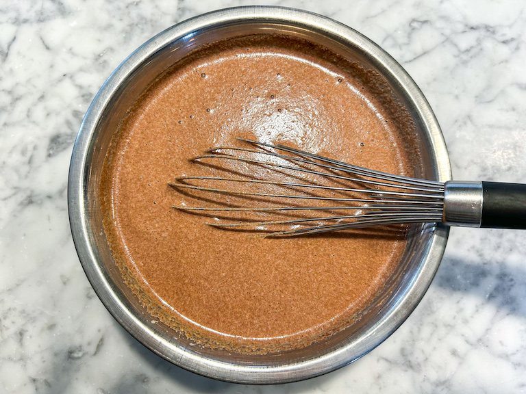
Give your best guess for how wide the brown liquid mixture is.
It's about 0.199 metres across.
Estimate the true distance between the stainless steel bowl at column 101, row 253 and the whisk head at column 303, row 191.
0.128 metres
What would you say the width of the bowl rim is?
About 0.221 metres across.
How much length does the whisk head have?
0.170 metres or so.
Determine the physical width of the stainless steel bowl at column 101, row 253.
0.225 metres wide.
